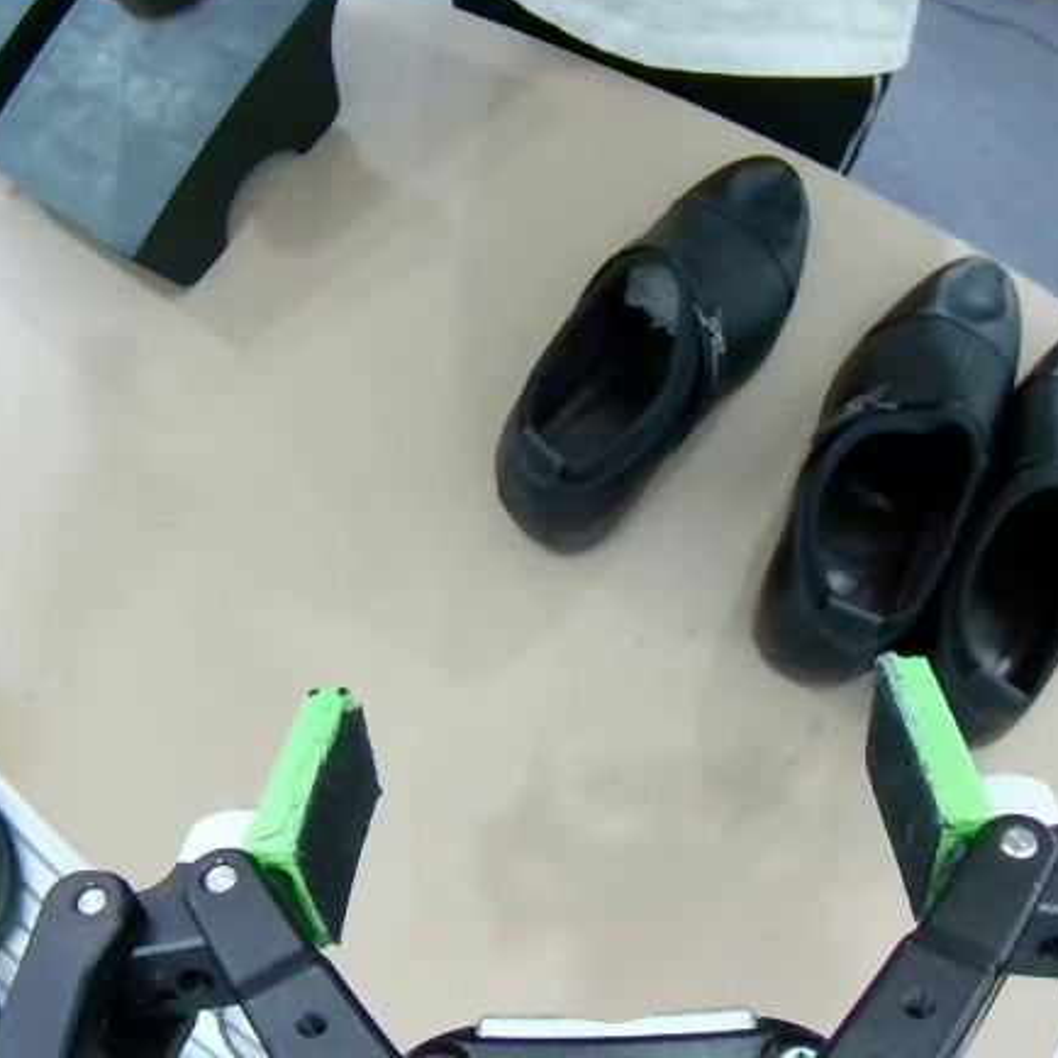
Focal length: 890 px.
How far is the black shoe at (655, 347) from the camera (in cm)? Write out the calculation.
Actual size ≈ 8.4 cm
Opposite edges: (588, 286), (715, 401)
Size in the image = √((715 - 588)² + (401 - 286)²) = 171 px
Distance from the camera = focal length × actual size / size in the image = 890 × 8.4 / 171 = 43.7 cm
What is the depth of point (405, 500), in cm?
46.9
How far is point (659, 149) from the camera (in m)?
0.54
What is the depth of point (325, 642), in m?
0.45
